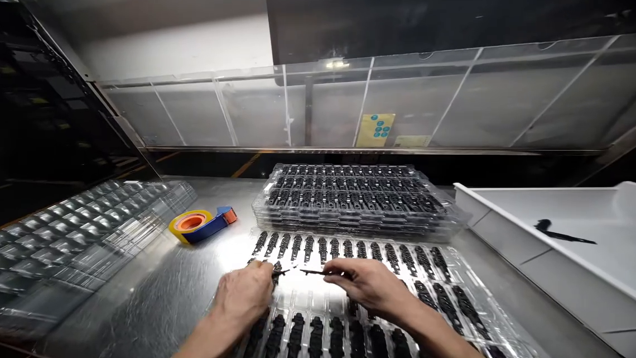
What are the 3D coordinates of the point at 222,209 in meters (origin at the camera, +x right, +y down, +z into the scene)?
(-0.275, 0.115, 0.459)

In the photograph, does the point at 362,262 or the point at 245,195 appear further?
the point at 245,195

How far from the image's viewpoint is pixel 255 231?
447mm

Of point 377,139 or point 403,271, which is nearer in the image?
point 403,271

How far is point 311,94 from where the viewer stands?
0.541 metres

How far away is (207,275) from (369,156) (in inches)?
37.02

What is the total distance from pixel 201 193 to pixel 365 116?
2.226ft

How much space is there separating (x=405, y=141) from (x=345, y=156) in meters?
0.411

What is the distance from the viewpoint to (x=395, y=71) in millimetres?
495

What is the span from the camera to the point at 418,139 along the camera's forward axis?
63.9 centimetres

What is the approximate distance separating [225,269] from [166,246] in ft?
0.860

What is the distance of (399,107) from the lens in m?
0.563

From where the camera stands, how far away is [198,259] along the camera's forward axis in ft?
1.181

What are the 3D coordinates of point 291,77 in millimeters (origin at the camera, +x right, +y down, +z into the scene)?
(-79, -365, 505)

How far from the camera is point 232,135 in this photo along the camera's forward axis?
61.8 cm

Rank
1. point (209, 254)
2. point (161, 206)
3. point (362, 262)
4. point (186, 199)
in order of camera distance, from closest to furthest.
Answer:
point (362, 262) → point (209, 254) → point (161, 206) → point (186, 199)

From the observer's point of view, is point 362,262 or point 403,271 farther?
point 403,271

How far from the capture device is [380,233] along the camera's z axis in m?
0.463

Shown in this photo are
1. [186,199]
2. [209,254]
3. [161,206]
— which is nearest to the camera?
[209,254]

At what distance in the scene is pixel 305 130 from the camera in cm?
61.8

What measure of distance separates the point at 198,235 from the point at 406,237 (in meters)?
0.529

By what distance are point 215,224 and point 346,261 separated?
0.358m

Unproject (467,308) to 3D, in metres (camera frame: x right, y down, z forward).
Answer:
(0.247, 0.290, 0.326)
